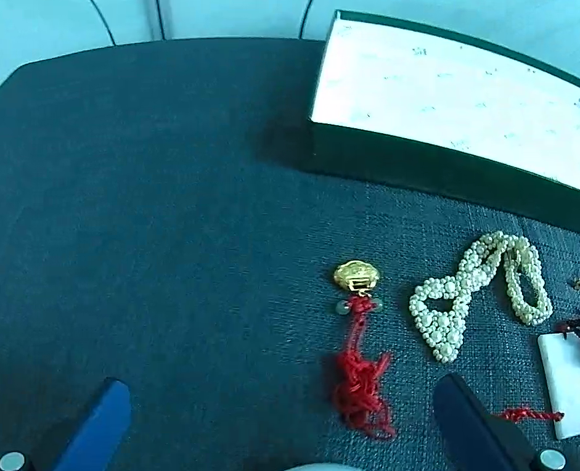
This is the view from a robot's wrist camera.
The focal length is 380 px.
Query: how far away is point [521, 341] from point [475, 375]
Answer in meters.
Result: Close to 0.034 m.
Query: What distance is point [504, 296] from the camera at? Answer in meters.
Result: About 0.168 m.
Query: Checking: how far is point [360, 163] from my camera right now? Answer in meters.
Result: About 0.201 m from the camera.
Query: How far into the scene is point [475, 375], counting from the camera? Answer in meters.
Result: 0.144 m, roughly.
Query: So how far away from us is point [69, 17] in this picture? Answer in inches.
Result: I'd say 13.6 in.
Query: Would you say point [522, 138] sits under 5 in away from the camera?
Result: Nope.
